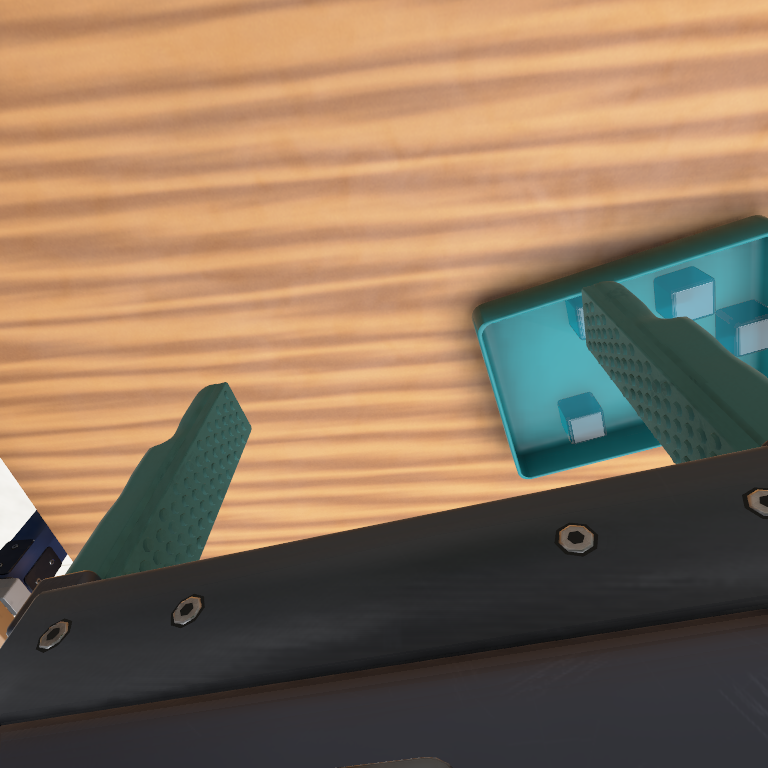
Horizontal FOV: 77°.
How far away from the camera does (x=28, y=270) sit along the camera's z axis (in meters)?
0.346

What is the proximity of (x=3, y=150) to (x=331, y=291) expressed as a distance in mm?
221

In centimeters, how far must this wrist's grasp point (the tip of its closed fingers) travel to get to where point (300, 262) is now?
21.4

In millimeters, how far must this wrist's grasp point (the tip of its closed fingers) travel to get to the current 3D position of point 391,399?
248

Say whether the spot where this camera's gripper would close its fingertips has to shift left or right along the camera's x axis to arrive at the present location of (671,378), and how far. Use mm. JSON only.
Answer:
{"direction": "right", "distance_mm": 51}

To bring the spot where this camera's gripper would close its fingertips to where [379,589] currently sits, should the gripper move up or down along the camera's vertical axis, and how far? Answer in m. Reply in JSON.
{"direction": "down", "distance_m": 0.031}

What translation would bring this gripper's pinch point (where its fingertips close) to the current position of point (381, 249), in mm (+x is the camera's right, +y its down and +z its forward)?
(-7, -87, 182)

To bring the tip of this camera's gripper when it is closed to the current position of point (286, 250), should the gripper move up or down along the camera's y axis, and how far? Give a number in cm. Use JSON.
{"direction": "up", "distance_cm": 8.6}

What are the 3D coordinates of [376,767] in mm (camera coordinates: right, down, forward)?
(-1, 33, 42)

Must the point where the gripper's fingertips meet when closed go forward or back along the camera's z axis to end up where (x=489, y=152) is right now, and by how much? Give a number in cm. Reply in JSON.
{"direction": "forward", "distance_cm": 15.0}

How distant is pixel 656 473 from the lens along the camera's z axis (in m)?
0.061

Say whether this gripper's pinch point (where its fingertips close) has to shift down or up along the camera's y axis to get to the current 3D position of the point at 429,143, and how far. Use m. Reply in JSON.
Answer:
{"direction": "up", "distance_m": 0.143}

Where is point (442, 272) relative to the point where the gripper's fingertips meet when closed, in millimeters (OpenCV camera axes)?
(36, -73, 191)

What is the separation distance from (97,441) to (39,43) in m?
0.292

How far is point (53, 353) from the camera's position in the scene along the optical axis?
38.1 cm

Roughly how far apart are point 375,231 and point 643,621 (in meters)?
0.310

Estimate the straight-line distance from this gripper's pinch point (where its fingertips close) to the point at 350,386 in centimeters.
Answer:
24.3

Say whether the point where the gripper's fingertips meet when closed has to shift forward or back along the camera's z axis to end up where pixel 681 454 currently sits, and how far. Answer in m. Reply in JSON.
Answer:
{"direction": "back", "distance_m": 0.055}

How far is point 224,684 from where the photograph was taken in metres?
0.054

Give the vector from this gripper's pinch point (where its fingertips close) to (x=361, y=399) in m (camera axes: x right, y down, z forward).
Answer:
(-0.024, 0.019, 0.248)
